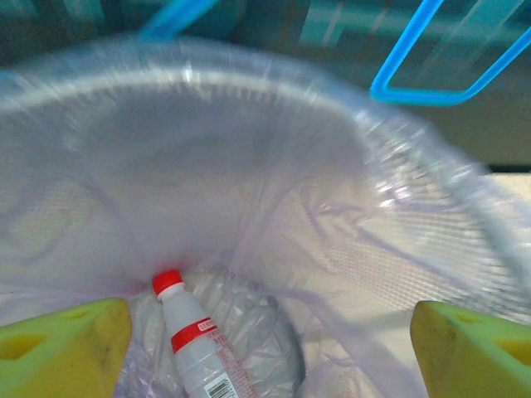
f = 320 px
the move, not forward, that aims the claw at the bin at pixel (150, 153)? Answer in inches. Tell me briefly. Roughly 2.5 inches left and 0.7 inches up.
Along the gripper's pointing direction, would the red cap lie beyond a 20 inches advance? Nope
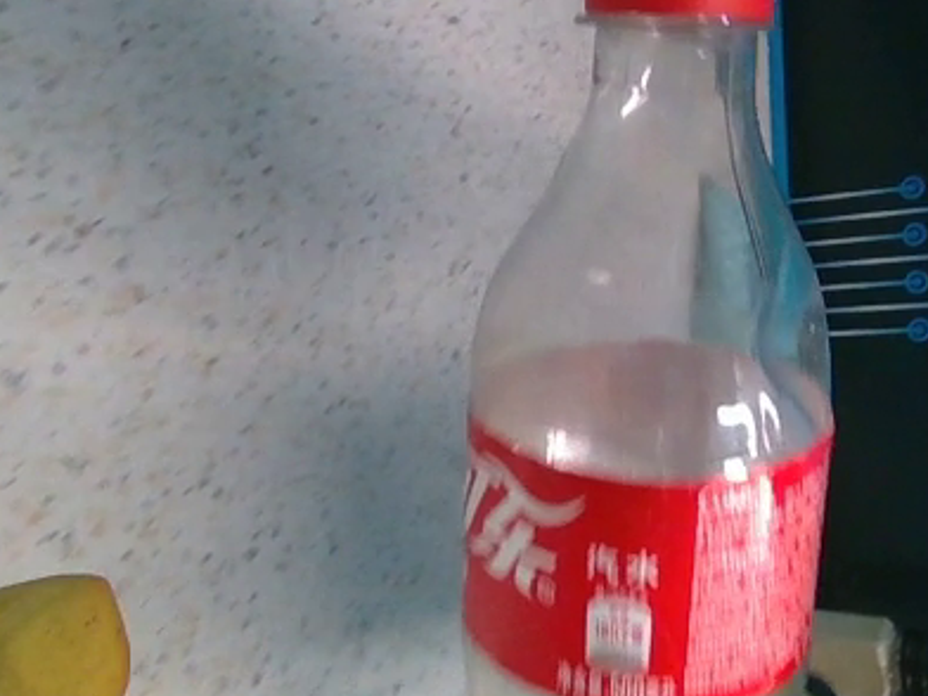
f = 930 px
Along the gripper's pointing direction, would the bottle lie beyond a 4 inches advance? Nope
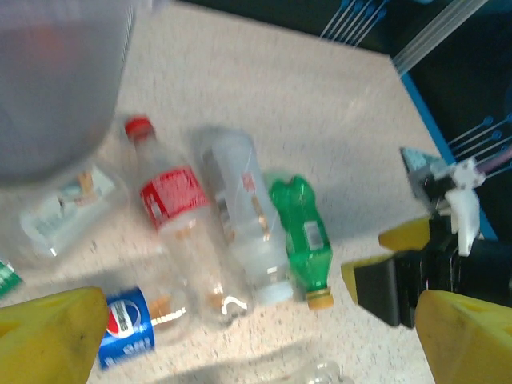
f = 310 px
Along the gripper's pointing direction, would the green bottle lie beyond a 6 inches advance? Yep
